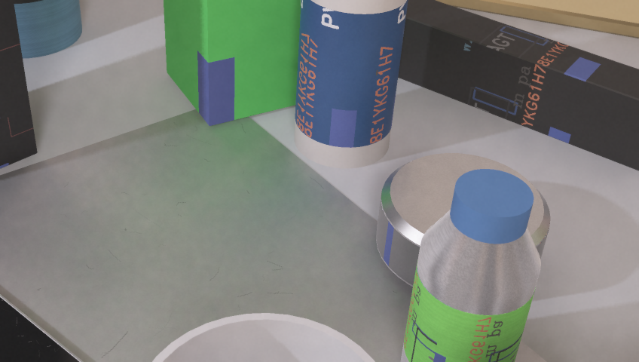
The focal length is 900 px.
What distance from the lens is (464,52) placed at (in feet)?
1.87

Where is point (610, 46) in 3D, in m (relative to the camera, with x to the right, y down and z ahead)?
(0.216, -0.100, 0.667)

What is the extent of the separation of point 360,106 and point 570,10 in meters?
0.27

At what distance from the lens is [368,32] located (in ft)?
1.55

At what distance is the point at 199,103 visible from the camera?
1.814 ft

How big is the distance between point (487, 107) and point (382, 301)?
194 mm

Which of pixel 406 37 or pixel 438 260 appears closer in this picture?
pixel 438 260

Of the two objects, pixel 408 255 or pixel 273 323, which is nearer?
pixel 273 323

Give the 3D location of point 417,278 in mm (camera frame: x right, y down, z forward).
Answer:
(40, 40, 366)

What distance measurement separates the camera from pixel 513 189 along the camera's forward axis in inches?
13.55

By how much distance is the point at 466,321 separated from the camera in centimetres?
35.1

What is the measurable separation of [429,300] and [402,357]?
1.97 inches

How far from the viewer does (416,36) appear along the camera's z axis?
0.58 m

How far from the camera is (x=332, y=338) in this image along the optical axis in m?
0.30

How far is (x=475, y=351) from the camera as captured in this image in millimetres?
360

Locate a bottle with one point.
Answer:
[475, 274]
